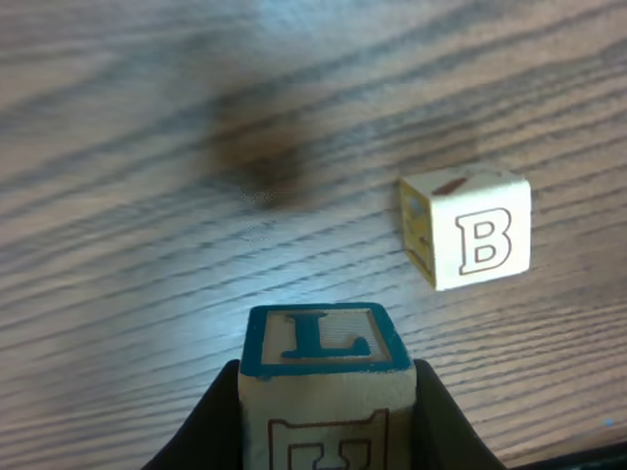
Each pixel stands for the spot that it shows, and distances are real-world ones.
Report the point-to-point distance between point <201, 94> and point <302, 59>.

about 0.032 metres

Give me the depth of point <244, 252>.

about 0.148 metres

Which has the larger depth value, point <380, 349> or point <405, 55>?

point <405, 55>

Can you measure point <3, 238> to point <244, 252>?

about 0.076 metres

Which of these two is further from the camera: point <302, 59>, point <203, 360>?

point <203, 360>

Please tell me the depth of point <3, 238> as seen from the camera.

about 0.136 metres

